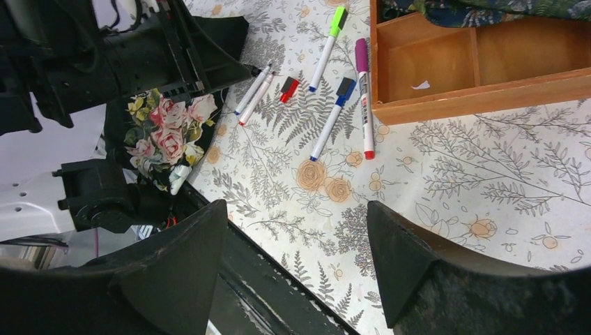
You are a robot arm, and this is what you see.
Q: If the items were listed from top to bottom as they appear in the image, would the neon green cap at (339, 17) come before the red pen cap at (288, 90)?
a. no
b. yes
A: b
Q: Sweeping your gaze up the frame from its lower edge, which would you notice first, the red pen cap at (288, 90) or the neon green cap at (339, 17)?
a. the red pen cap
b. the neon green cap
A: a
